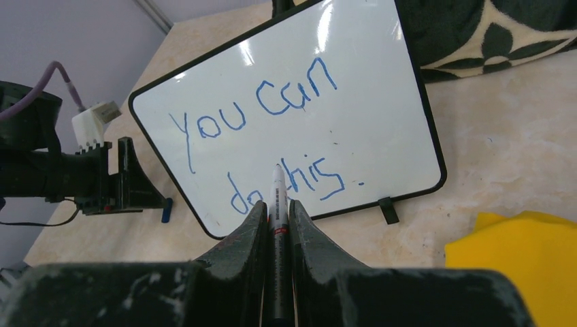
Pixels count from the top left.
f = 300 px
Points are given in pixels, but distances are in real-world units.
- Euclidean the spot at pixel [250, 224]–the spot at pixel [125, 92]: 84.8 cm
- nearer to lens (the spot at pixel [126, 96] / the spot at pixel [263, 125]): the spot at pixel [263, 125]
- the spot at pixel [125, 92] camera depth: 80.2 cm
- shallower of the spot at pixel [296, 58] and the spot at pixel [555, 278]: the spot at pixel [555, 278]
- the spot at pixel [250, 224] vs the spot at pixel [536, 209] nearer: the spot at pixel [250, 224]
